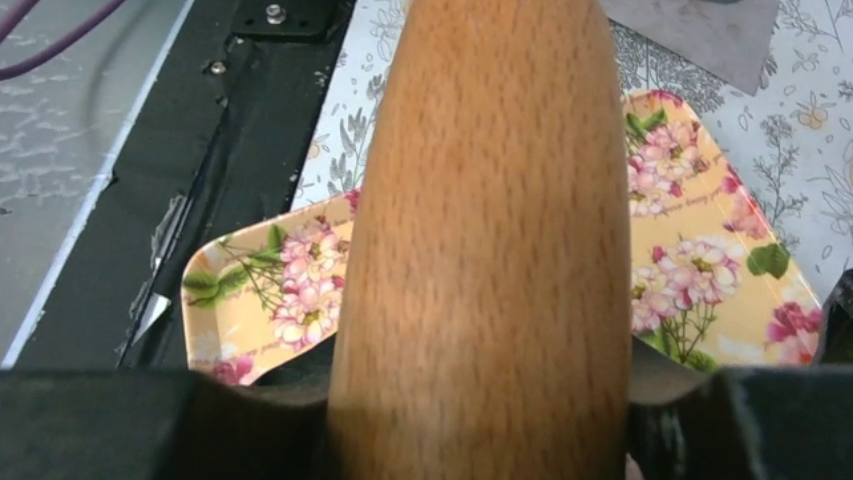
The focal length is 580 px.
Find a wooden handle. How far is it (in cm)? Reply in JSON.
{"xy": [476, 419], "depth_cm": 5.4}
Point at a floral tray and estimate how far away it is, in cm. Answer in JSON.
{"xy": [723, 299], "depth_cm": 28.7}
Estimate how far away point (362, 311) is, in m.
0.060
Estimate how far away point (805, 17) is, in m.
0.372
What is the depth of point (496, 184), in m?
0.059
